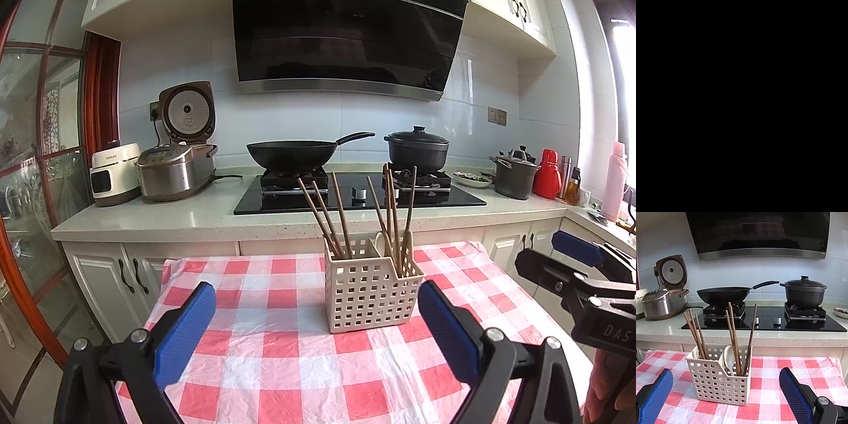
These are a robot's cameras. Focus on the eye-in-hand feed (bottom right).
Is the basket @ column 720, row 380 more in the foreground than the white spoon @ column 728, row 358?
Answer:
yes
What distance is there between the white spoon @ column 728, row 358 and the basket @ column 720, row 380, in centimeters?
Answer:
7.1 centimetres
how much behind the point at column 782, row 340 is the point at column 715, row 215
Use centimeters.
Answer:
20.9 centimetres
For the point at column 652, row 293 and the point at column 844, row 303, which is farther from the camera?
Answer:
the point at column 844, row 303
